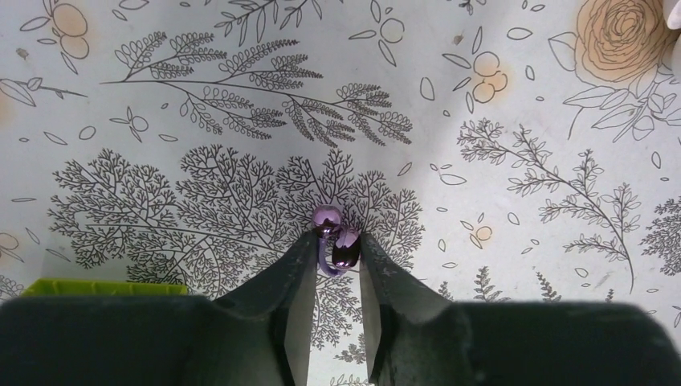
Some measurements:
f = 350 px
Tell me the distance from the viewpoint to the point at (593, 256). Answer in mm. 164 millimeters.
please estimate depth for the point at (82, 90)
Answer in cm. About 12.1 centimeters from the camera.
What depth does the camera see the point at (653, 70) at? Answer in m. I'd say 0.129 meters.
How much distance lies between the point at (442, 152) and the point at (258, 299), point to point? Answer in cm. Approximately 9.4 centimeters.
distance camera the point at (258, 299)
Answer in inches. Approximately 3.0 inches.
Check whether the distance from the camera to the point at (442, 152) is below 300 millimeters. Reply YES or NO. YES
